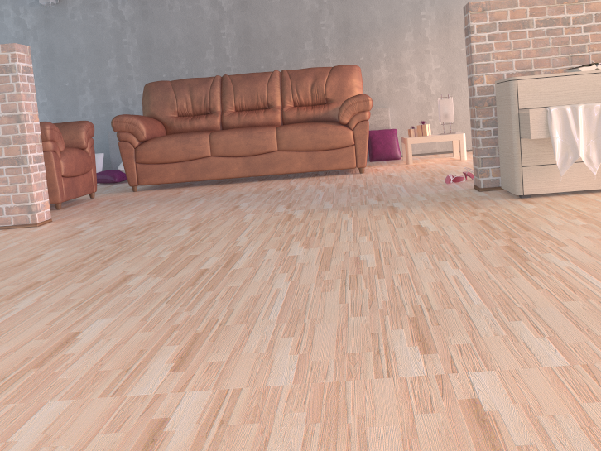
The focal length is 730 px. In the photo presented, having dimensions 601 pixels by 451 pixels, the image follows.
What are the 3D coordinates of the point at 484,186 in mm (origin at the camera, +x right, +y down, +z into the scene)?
(1043, -220, 4114)

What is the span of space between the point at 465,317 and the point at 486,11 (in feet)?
8.93

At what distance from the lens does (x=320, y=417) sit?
1236 millimetres

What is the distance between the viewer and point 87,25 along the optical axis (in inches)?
306

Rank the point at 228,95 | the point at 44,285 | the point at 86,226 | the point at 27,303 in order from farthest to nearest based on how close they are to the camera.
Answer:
the point at 228,95
the point at 86,226
the point at 44,285
the point at 27,303

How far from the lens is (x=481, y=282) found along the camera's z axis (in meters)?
2.04

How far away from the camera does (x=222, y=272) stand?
2510 millimetres

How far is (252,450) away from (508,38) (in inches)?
133

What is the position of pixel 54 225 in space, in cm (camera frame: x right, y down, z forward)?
(-143, 0, 433)

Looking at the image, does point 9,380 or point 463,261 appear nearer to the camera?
point 9,380

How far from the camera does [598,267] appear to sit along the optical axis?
6.84 ft

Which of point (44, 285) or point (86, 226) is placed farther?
point (86, 226)

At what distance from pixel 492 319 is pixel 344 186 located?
11.3 ft

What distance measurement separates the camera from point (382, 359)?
149 cm

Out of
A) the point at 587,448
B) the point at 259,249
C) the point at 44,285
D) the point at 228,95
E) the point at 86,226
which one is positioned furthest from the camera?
the point at 228,95

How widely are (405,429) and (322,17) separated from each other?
6889 mm

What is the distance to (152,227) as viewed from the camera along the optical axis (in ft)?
12.5

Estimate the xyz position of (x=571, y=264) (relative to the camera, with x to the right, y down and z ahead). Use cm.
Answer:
(80, 12, 216)

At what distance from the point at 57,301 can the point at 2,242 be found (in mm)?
1694

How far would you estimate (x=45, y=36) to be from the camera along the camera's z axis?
7.82 meters

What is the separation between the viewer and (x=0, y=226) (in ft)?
14.3

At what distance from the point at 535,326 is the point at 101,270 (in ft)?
5.60
